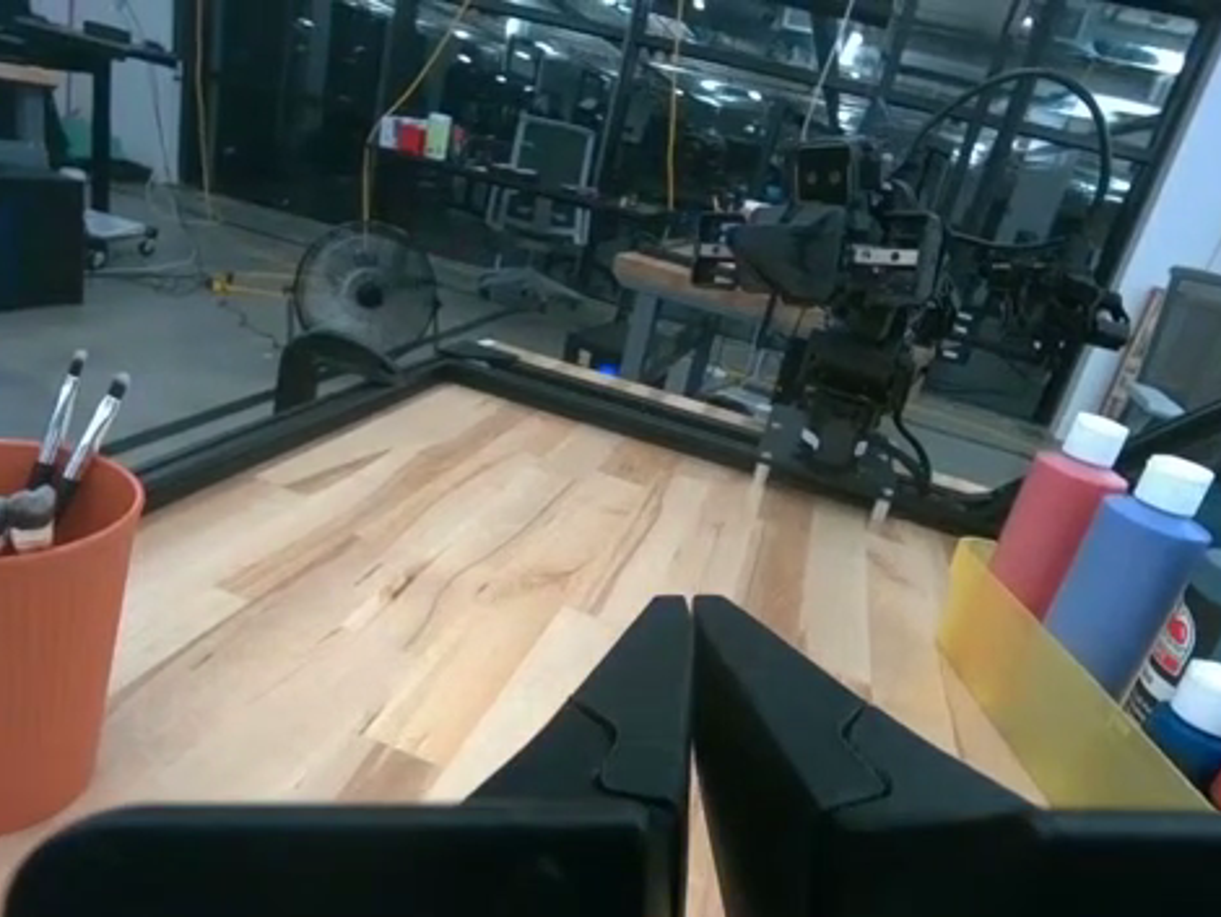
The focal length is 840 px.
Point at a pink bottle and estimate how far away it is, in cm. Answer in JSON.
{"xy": [1074, 479], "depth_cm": 44.9}
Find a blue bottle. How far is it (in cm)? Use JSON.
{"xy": [1149, 541], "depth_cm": 39.4}
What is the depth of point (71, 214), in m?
3.229
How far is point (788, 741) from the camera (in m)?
0.069
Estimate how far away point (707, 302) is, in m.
1.972
